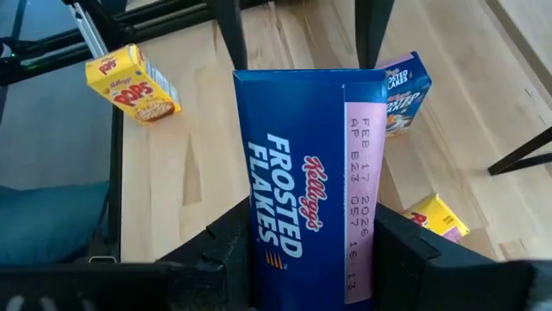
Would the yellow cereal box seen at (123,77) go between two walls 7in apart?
yes
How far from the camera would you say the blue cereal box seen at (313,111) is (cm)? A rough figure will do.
I'd say 7cm.
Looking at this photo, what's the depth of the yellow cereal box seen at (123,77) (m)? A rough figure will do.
Roughly 0.38m from the viewpoint.
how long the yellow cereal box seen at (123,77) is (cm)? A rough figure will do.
About 12cm.
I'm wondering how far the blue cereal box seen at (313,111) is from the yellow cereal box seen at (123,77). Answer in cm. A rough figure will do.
Estimated: 39cm.
